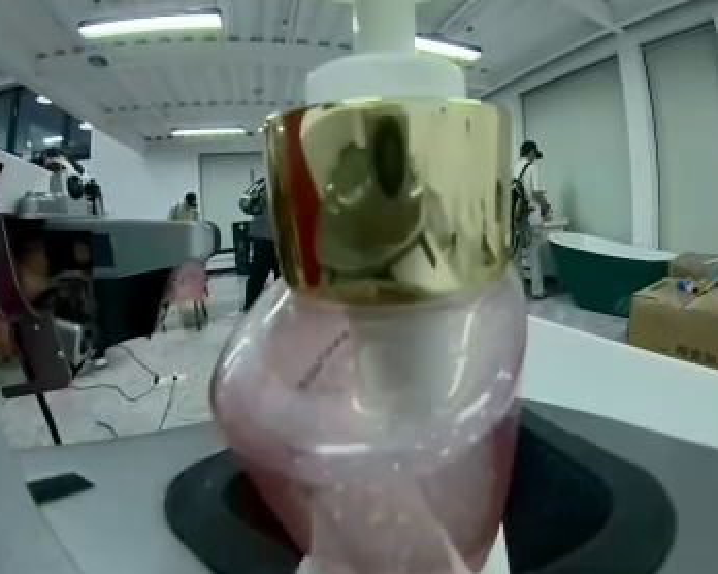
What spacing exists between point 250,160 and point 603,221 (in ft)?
19.171

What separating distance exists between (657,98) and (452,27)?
226.9 centimetres

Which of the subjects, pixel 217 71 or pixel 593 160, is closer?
pixel 593 160

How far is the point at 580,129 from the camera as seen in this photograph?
2.756m

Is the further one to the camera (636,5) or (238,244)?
(238,244)

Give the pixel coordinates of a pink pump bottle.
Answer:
[374, 403]

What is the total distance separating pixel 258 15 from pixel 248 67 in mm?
1152

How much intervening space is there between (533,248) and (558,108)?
196.4 centimetres

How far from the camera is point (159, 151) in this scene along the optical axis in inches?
204.42

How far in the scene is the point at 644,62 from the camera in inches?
70.14

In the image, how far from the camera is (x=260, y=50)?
113.67 inches

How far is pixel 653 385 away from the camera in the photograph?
0.489 m

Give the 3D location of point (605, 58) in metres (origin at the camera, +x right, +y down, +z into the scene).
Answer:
(2.578, -2.429, 2.140)

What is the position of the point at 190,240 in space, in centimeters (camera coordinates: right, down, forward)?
(-10.9, -2.7, 19.4)

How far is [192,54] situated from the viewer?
2788 millimetres

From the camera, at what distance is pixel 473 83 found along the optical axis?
354.4cm

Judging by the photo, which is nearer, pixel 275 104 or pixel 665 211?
pixel 665 211

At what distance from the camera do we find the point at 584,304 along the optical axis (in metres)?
2.392
